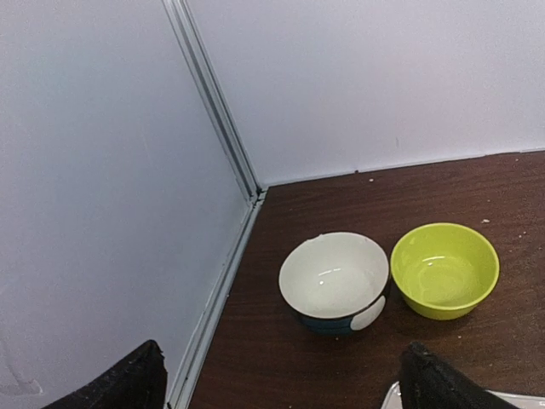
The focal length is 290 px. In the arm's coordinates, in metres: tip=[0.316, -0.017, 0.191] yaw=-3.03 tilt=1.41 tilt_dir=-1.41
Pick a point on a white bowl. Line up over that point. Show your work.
White bowl: at (334, 279)
Where the gripper would land: below the picture
Error right in the picture ≈ 0.017 m
Error up in the picture ≈ 0.174 m
Picture right, in the arm's axes = (cos(yaw), sin(yaw)) = (cos(-3.03), sin(-3.03)) = (-0.994, -0.111)
Picture up, in the arm's axes = (-sin(yaw), cos(yaw)) = (0.111, -0.994)
Move = error right × picture right + error up × picture up = 0.017 × (-0.994, -0.111) + 0.174 × (0.111, -0.994) = (0.002, -0.175) m
New position = tip + move = (0.316, -0.017) + (0.002, -0.175) = (0.318, -0.192) m
Length of the move = √(0.002² + (-0.175)²) = 0.175 m
Already lined up (within 0.02 m)? 0.175 ≥ 0.02, so no
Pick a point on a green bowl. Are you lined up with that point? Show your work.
Green bowl: at (444, 263)
Where the gripper would land: below the picture
Error right in the picture ≈ 0.146 m
Error up in the picture ≈ 0.161 m
Picture right, in the arm's axes = (cos(yaw), sin(yaw)) = (cos(-3.03), sin(-3.03)) = (-0.994, -0.111)
Picture up, in the arm's axes = (-sin(yaw), cos(yaw)) = (0.111, -0.994)
Move = error right × picture right + error up × picture up = 0.146 × (-0.994, -0.111) + 0.161 × (0.111, -0.994) = (-0.127, -0.176) m
New position = tip + move = (0.316, -0.017) + (-0.127, -0.176) = (0.189, -0.193) m
Length of the move = √((-0.127)² + (-0.176)²) = 0.217 m
Lined up (within 0.02 m)? 0.217 ≥ 0.02, so no
